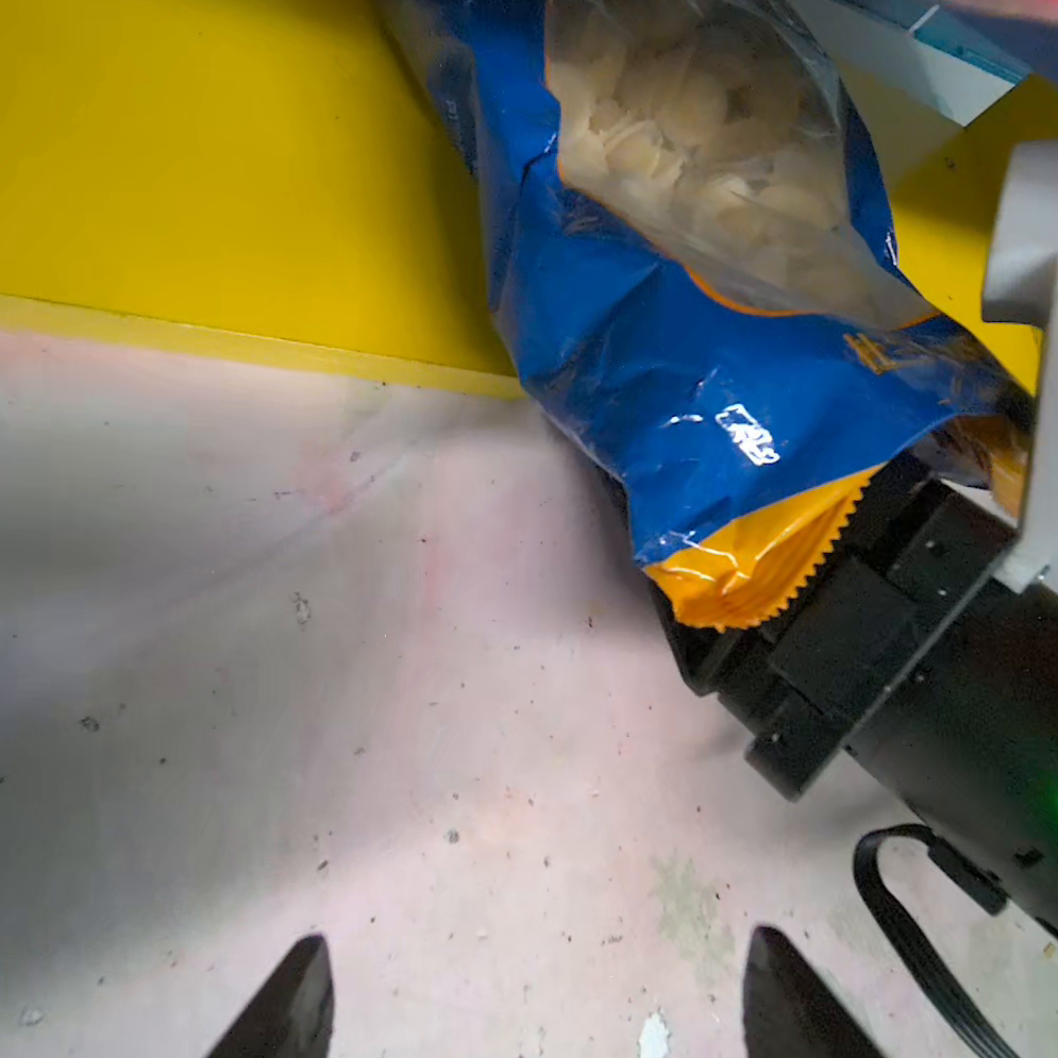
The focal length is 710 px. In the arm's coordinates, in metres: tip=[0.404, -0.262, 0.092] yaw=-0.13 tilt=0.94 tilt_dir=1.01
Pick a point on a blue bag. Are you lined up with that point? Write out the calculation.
Blue bag: pixel (654, 348)
Going straight down, the gripper lands at: (345, 915)
Gap right in the image ≈ 0.027 m
Gap up in the image ≈ 0.097 m
Image right, in the arm's axes = (cos(yaw), sin(yaw)) = (cos(-0.13), sin(-0.13)) = (0.992, -0.130)
Image up, in the arm's axes = (-sin(yaw), cos(yaw)) = (0.130, 0.992)
Move = gap right × image right + gap up × image up = 0.027 × (0.992, -0.130) + 0.097 × (0.130, 0.992) = (0.039, 0.093) m
New position = tip + move = (0.404, -0.262) + (0.039, 0.093) = (0.443, -0.169) m
Length of the move = √(0.039² + 0.093²) = 0.101 m
Lined up (within 0.02 m)? 0.101 ≥ 0.02, so no
